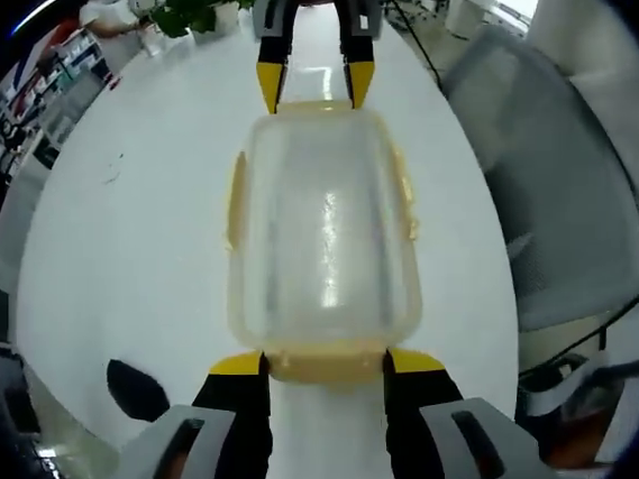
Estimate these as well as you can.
Q: How far apart are the spot at <215, 135> and the spot at <457, 208> in real space, point to point?
1) 69.4cm
2) 33.8cm
A: 2
Q: What's the 3D distance the spot at <437, 265> to the spot at <235, 101>?
1) 68.0cm
2) 38.0cm
3) 218.1cm
4) 121.8cm
A: 2
Q: the spot at <498, 283> or the spot at <457, 208> nearer to camera
1) the spot at <457, 208>
2) the spot at <498, 283>
A: 2
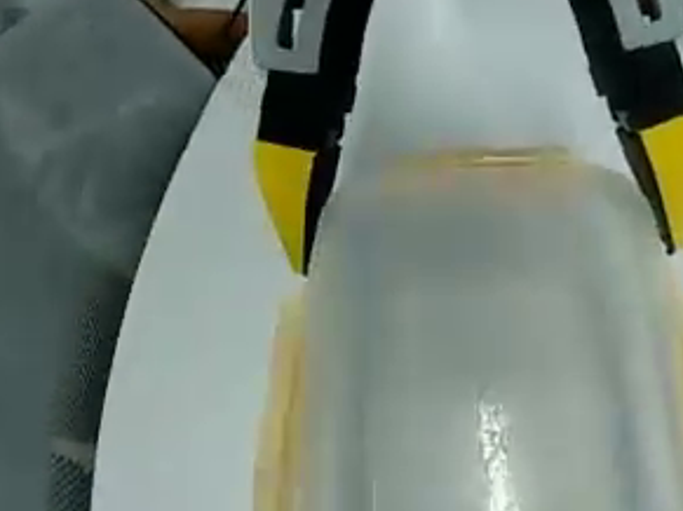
Q: How far apart are the spot at <522, 87> and the spot at <268, 59> in real space, point to point?
1) 5.3cm
2) 22.4cm
3) 10.9cm
A: 2
Q: What's the 3D distance the spot at <285, 301> to the spot at <386, 116>?
1) 10.2cm
2) 14.7cm
A: 2
Q: the spot at <134, 458> or the spot at <386, 116> nearer to camera
1) the spot at <134, 458>
2) the spot at <386, 116>
A: 1
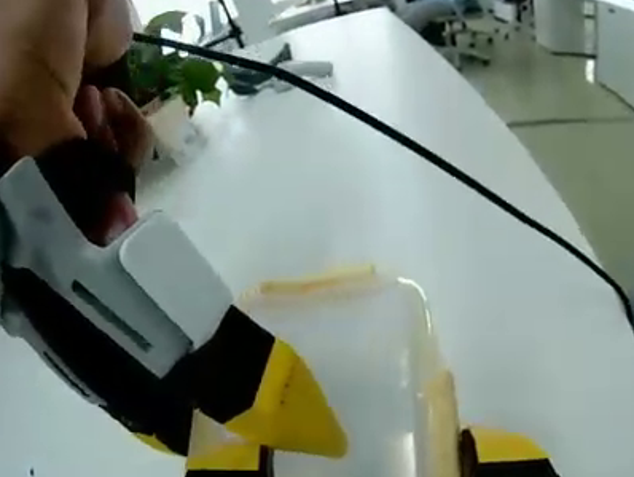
Q: How far apart are the spot at <349, 251> and the spot at <365, 80> in real space, point to point?
1) 20.3cm
2) 9.8cm
3) 87.1cm
4) 42.1cm
A: 4
Q: What's the 3D distance the spot at <293, 10> to the spot at <464, 378>?
1) 246.3cm
2) 431.6cm
3) 140.5cm
4) 756.3cm
A: 2
Q: the spot at <349, 251> or the spot at <293, 10> nearer to camera
1) the spot at <293, 10>
2) the spot at <349, 251>
A: 2
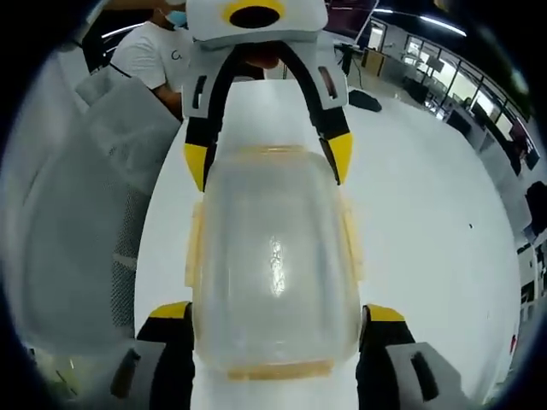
Q: How far apart are the spot at <231, 341> and the spot at <237, 323> in real space, point to point?
1) 1.7cm
2) 2.8cm
A: 1
Q: What's the 3D distance the spot at <179, 312> to the spot at <391, 86>?
1) 774.8cm
2) 475.9cm
A: 2
Q: the spot at <388, 114> or the spot at <287, 345> nearer to camera
1) the spot at <388, 114>
2) the spot at <287, 345>
A: 2
